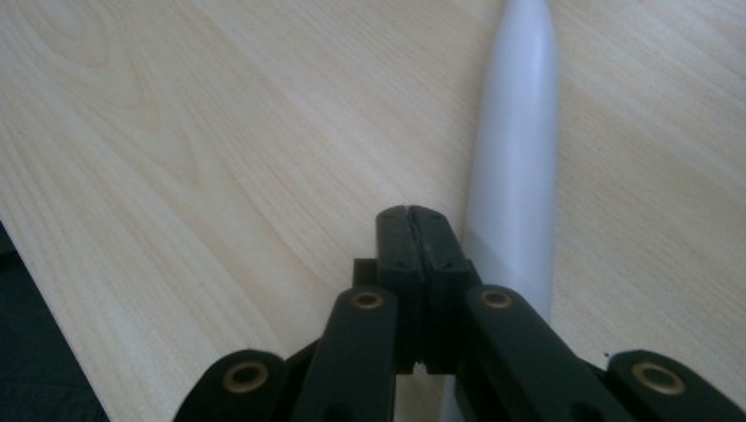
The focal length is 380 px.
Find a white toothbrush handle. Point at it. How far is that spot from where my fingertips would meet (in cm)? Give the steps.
Where the fingertips would meet: pixel (402, 233), depth ≈ 11.2 cm
White toothbrush handle: pixel (509, 231), depth ≈ 9.4 cm
Ahead = object depth - fingertip depth = 9.4 - 11.2 = -1.8 cm
Right of the fingertips ≈ 2.5 cm
Down from the fingertips ≈ -0.2 cm
Distance = sqrt(ahead^2 + right^2 + down^2) = sqrt((-1.8)^2 + 2.5^2 + (-0.2)^2) = 3.1 cm
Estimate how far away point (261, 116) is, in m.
0.147
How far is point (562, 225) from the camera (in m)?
0.125
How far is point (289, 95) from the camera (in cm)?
15.0
